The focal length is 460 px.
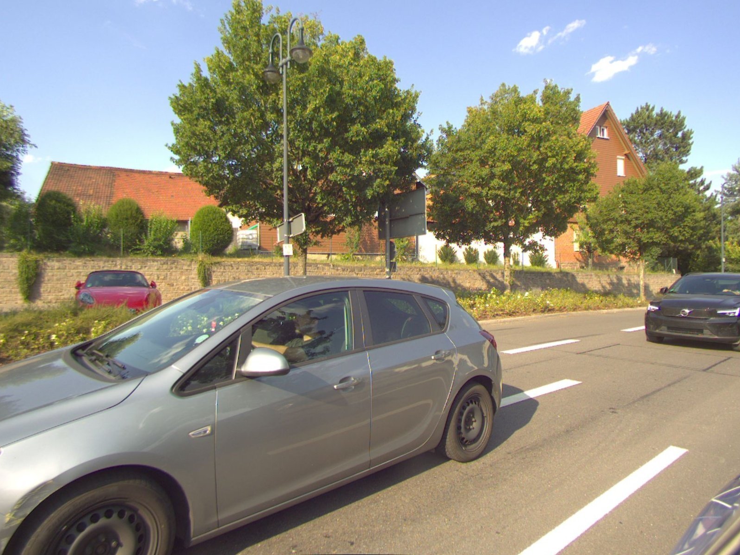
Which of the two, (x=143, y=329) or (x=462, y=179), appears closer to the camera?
(x=143, y=329)

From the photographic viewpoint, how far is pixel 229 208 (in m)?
13.2

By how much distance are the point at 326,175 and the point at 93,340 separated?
9881 mm

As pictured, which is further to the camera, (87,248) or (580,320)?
(87,248)

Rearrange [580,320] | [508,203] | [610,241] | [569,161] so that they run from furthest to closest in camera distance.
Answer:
[610,241] > [508,203] > [569,161] > [580,320]

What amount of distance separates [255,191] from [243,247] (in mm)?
13288

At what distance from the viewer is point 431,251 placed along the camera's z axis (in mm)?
30380

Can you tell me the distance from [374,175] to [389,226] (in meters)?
3.31

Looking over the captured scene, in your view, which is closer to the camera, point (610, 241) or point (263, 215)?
point (263, 215)

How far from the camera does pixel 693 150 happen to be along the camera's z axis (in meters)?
38.8

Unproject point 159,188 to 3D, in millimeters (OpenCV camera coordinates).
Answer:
(-18413, -7503, 39562)

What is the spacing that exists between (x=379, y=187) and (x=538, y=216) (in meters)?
9.47

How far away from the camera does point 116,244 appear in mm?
20737

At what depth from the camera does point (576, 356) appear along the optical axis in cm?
850

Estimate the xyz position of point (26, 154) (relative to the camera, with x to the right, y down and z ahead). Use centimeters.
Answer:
(-1513, -520, 1972)

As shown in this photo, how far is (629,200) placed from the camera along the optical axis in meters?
23.7

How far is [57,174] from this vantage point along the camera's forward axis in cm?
3716

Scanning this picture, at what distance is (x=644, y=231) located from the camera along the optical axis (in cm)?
2481

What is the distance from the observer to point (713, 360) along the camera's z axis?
27.2 feet

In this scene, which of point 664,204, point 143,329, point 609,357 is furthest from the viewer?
point 664,204

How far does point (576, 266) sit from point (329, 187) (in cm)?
2716

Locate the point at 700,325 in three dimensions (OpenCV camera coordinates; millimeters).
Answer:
(6758, 947, 9603)

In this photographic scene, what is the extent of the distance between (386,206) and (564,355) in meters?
7.05
